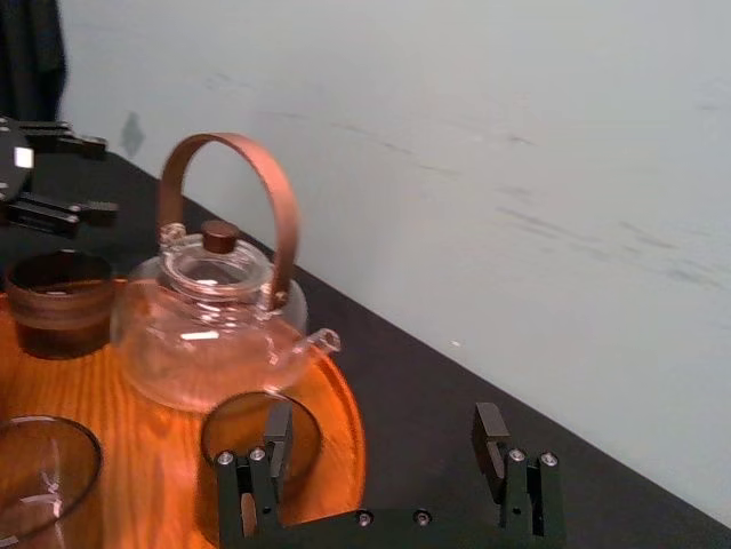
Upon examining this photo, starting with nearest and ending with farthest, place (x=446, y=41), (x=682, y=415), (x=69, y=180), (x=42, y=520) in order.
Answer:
1. (x=42, y=520)
2. (x=682, y=415)
3. (x=446, y=41)
4. (x=69, y=180)

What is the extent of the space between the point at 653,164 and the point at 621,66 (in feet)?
0.25

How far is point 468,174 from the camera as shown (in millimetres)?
422

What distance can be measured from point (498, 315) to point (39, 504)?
369 millimetres

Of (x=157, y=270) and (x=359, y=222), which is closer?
(x=157, y=270)

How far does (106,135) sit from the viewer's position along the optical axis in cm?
82.7

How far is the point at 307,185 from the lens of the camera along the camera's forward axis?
0.55 m

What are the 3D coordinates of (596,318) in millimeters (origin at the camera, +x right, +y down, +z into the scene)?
(195, 32, 381)

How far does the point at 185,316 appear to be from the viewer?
0.30 metres

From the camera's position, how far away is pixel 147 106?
2.385ft

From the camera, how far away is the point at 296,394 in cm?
36.3

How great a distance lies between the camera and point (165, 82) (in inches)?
26.97

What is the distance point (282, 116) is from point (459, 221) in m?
0.27

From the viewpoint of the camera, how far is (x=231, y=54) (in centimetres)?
58.4

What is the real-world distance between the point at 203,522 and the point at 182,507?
0.02m

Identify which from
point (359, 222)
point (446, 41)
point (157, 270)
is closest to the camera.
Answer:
point (157, 270)

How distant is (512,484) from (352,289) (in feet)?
1.32

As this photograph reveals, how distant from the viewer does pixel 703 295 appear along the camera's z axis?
334mm

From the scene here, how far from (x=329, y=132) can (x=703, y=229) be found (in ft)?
1.20

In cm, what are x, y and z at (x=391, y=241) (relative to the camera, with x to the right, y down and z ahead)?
(2.5, -4.3, 49.1)

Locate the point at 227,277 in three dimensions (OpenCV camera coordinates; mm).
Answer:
(-98, -3, 316)

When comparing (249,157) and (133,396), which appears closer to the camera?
(249,157)

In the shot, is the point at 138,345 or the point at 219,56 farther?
the point at 219,56
